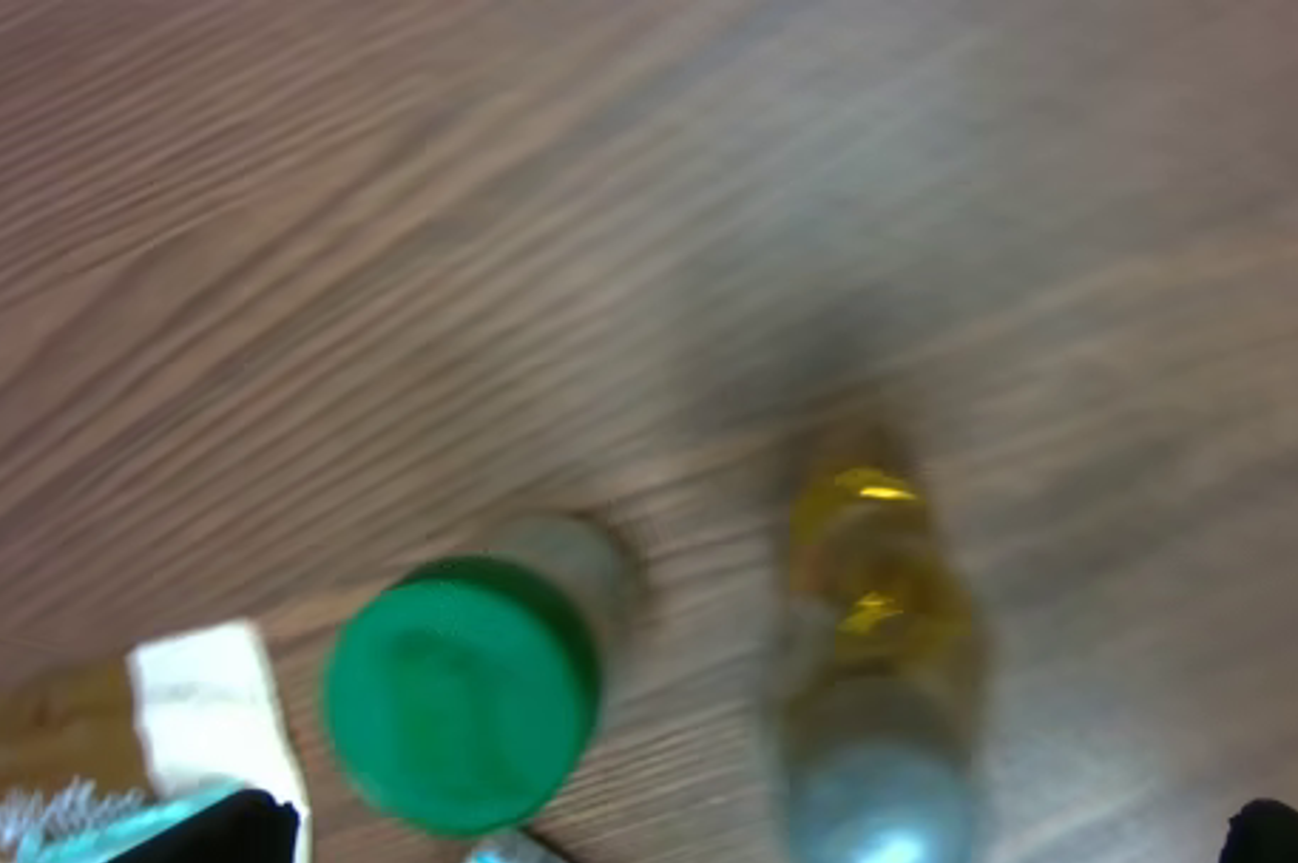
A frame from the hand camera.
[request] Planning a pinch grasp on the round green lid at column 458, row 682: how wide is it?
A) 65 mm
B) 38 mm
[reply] A)
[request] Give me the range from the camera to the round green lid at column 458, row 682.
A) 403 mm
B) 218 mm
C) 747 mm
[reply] B)
